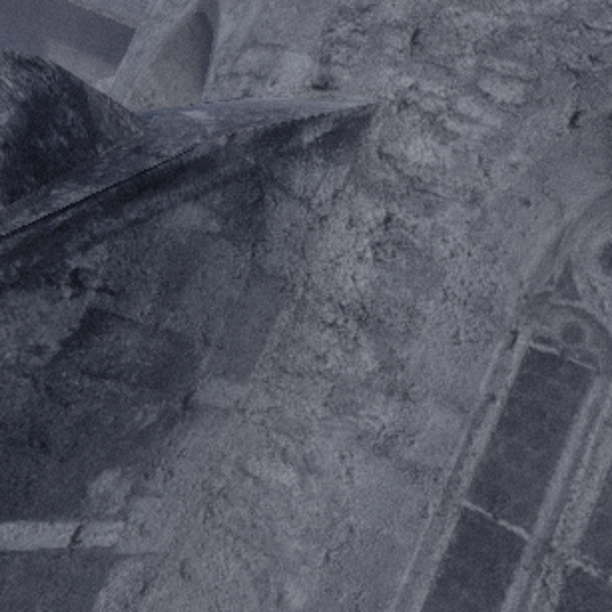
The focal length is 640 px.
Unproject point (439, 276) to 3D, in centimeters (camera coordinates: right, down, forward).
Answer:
(46, -12, 223)

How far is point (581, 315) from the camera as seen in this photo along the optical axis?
94.5 inches

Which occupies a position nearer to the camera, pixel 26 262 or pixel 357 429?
pixel 26 262

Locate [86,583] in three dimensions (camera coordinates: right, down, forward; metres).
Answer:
(-0.68, 0.83, 2.08)

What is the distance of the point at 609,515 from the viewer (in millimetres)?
2312

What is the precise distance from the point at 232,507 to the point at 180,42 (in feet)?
8.77

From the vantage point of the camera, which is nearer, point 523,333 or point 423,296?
point 423,296

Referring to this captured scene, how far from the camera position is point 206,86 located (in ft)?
9.56

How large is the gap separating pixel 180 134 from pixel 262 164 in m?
0.28

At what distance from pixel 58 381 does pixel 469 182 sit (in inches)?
58.4

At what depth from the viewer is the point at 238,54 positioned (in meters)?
2.77

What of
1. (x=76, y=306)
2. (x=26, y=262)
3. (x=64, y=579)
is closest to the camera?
(x=26, y=262)

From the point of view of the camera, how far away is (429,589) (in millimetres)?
2453

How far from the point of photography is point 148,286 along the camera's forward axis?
6.02 ft

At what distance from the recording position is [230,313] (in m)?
2.11

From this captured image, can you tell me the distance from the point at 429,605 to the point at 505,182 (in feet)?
4.97

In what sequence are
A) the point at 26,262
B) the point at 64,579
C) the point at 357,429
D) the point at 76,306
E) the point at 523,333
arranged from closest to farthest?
1. the point at 26,262
2. the point at 76,306
3. the point at 64,579
4. the point at 357,429
5. the point at 523,333

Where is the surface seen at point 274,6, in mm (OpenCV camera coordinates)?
(-144, -1331, 2664)

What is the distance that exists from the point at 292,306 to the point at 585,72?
1326mm

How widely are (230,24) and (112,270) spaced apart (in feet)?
5.89

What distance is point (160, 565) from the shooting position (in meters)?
2.29

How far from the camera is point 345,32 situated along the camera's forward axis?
241 cm

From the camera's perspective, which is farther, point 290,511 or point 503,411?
point 503,411
